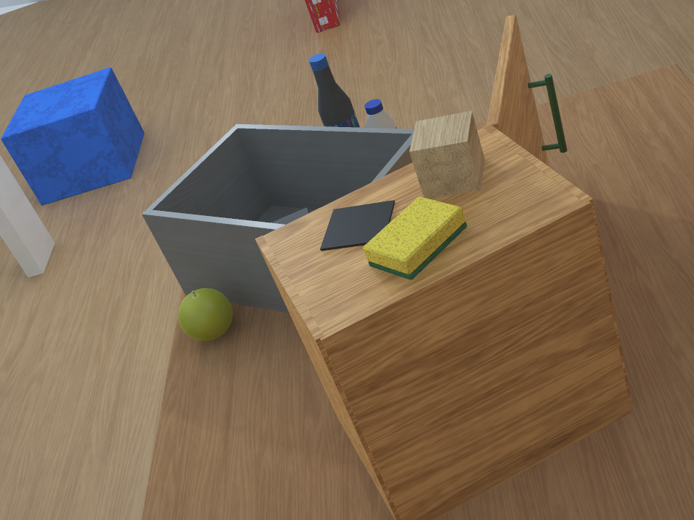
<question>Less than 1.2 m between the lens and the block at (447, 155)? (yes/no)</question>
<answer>yes</answer>
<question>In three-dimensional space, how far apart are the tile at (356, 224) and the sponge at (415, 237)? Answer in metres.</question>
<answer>0.11</answer>
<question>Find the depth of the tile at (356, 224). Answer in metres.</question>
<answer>0.99</answer>
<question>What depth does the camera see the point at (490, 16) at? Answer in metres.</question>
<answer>3.57</answer>
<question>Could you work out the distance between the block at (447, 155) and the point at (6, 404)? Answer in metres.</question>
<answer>1.99</answer>
